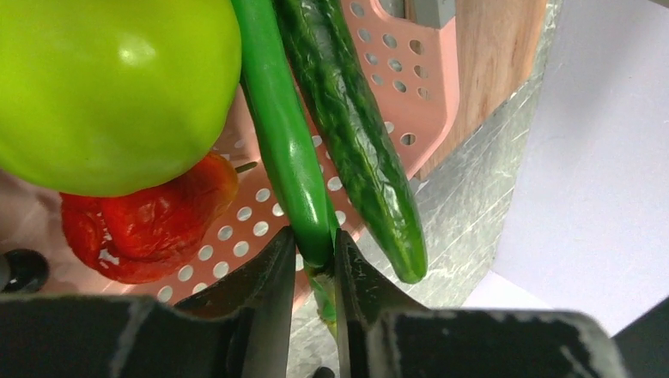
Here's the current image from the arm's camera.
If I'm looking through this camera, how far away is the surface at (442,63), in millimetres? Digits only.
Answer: 170
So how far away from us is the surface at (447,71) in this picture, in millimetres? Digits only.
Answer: 174
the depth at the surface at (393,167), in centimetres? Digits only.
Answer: 15.9
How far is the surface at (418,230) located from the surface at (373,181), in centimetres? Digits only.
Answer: 3.3
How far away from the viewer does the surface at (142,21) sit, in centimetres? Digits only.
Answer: 8.8
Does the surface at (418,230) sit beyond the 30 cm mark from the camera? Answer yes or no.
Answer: No
